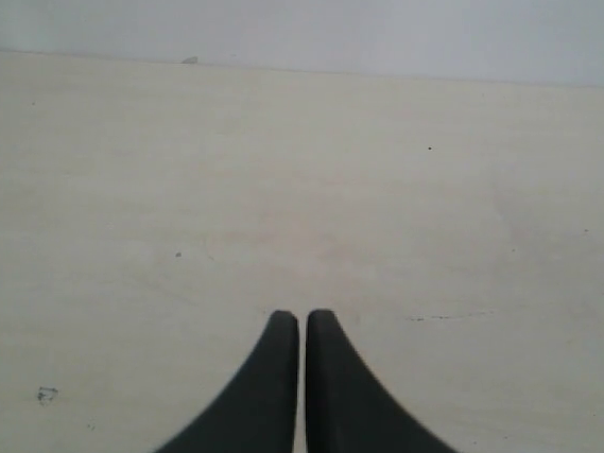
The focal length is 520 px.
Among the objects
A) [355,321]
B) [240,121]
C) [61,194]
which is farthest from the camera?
[240,121]

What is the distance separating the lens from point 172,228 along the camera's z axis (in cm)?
40.7

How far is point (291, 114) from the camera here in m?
0.56

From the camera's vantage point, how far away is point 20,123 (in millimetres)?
536

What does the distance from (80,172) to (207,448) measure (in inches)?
17.60

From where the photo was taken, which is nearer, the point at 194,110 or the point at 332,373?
the point at 332,373

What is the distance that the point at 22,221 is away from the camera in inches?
16.23

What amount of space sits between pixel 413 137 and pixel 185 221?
24.8 cm

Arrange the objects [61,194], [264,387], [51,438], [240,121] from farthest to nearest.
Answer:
[240,121] > [61,194] > [51,438] > [264,387]

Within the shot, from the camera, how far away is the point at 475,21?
58.6 centimetres

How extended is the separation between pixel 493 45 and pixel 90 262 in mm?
493

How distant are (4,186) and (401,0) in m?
0.45

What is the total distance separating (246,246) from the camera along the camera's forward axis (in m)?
0.39

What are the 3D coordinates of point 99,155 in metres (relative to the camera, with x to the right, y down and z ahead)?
(-0.189, -0.066, 0.490)

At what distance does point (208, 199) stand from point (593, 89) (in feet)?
1.59

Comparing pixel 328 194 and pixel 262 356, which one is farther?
pixel 328 194

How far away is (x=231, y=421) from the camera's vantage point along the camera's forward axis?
0.07 m

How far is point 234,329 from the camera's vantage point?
1.084 ft

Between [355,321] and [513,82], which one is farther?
[513,82]

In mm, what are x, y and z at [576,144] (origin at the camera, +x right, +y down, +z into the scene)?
(272, -81, 518)

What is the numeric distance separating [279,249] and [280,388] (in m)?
0.31

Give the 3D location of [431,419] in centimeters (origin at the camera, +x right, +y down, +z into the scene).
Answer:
(6.9, 10.3, 28.5)

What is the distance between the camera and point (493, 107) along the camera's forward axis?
0.58 metres
